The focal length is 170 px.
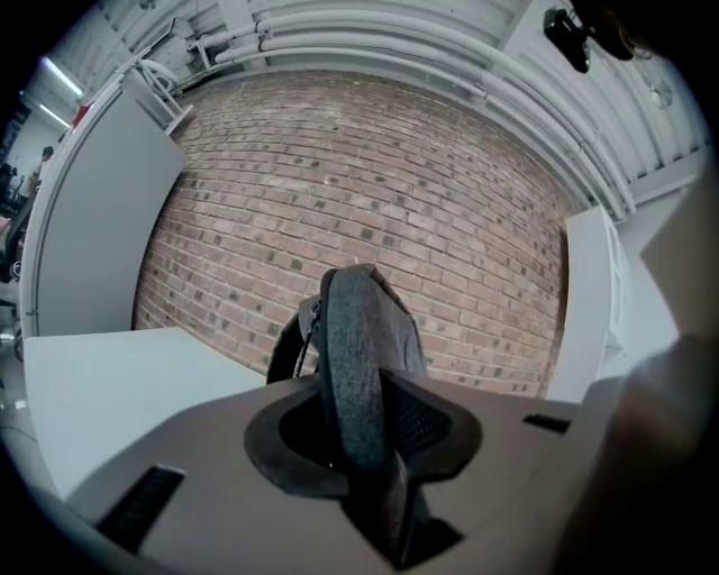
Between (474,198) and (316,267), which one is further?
(474,198)

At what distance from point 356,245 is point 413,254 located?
204 millimetres

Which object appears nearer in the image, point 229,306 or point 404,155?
point 229,306

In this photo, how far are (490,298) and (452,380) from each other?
0.356 metres

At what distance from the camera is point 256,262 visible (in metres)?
0.551

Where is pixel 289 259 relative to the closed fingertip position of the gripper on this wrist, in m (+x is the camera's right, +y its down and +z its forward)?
(-0.243, -0.146, 0.446)

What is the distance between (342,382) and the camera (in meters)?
0.084

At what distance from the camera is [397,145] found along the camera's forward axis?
0.615 meters

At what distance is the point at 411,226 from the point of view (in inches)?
23.01

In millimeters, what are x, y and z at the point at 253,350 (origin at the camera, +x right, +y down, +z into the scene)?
(-369, 228, 526)

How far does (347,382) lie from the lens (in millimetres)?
84

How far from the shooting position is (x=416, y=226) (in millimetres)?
586

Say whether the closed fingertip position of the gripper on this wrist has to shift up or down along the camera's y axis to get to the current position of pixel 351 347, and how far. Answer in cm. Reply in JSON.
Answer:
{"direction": "up", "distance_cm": 1.9}

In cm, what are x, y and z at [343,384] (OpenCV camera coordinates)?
(-0.8, 5.3, 8.3)

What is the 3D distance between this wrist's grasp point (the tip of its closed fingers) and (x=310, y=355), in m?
0.488

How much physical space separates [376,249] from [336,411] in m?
0.537

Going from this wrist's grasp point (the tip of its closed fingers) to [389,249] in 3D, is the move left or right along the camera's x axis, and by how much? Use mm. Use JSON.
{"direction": "right", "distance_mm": 102}

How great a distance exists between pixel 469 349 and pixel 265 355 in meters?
0.746

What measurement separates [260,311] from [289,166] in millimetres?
586

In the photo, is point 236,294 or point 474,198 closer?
point 236,294

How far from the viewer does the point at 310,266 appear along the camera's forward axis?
557 millimetres

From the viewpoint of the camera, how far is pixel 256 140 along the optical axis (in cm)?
59.4

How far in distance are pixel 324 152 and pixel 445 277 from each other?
0.706 m

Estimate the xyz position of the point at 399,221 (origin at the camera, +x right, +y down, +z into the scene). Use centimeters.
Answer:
(15.2, -23.6, 58.4)

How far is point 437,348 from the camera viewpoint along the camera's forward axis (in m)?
0.554
